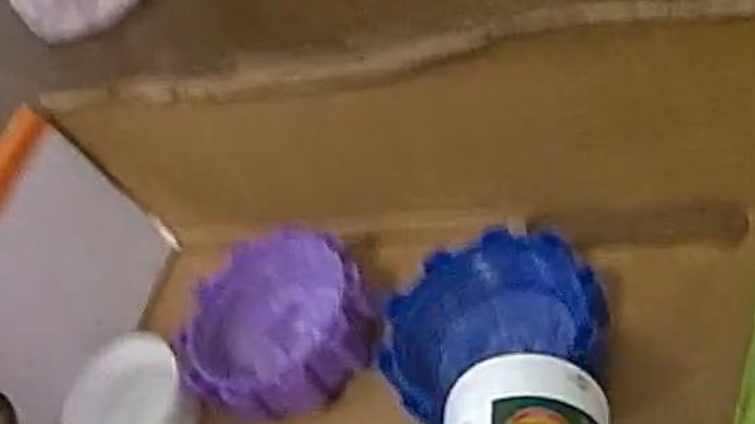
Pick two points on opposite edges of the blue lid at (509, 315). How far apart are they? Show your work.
Real size ≈ 5.7 cm
Opposite edges: (377, 363), (601, 282)
Apparent size = sqrt((601 - 377)^2 + (363 - 282)^2) = 238 px
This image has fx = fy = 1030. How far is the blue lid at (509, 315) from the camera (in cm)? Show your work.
Distance from the camera = focal length * real size / apparent size = 1030 * 5.7 / 238 = 24.7 cm
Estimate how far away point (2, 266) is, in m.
0.257
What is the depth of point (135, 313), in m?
0.299
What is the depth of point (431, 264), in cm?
25.2
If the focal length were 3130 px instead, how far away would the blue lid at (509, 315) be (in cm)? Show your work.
Distance from the camera = focal length * real size / apparent size = 3130 * 5.7 / 238 = 75.0 cm
